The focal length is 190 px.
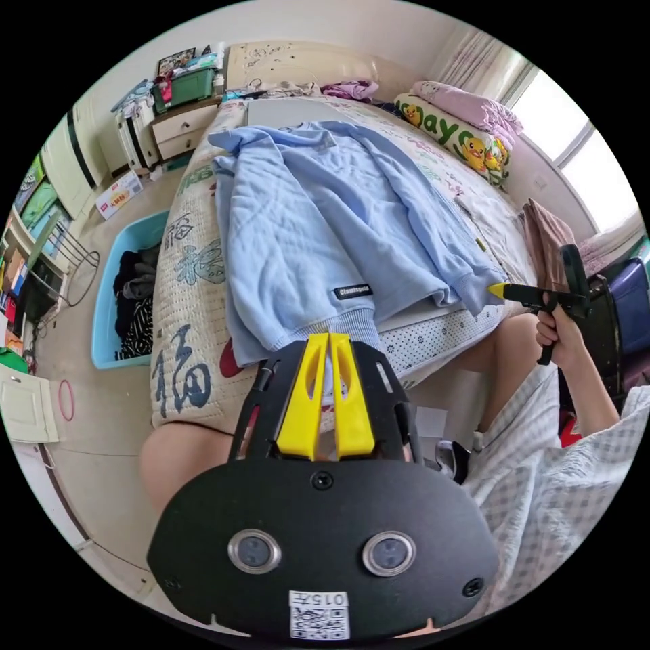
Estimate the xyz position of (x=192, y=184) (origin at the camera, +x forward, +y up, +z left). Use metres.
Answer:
(0.241, 0.280, 0.256)

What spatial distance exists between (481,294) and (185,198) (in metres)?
0.499

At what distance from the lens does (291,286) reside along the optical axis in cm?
17.6

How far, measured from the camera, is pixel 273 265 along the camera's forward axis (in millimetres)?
181

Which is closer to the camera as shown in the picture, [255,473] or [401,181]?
[255,473]

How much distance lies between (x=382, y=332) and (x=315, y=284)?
8.9 cm

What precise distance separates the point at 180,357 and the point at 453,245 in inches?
16.33

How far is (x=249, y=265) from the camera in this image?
0.172 m

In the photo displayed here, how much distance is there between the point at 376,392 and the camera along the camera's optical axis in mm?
80

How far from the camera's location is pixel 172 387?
144 millimetres

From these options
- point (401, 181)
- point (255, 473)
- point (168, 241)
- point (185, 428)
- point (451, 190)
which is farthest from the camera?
point (451, 190)

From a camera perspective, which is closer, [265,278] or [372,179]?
[265,278]

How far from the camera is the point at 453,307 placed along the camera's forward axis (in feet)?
0.781

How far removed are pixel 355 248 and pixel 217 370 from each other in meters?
0.196

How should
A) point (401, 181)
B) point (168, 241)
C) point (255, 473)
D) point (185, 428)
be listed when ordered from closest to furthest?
point (255, 473) < point (185, 428) < point (168, 241) < point (401, 181)

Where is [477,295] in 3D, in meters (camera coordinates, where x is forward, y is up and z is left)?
(0.208, 0.049, -0.206)

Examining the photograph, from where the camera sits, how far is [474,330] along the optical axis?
24.3 cm

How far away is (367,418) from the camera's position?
7.0 cm

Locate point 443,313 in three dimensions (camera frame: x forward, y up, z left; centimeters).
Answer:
(23.1, 2.5, -16.1)

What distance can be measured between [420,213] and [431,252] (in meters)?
0.076

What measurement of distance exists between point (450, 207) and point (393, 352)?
1.286 feet

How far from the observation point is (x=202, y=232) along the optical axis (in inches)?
8.21
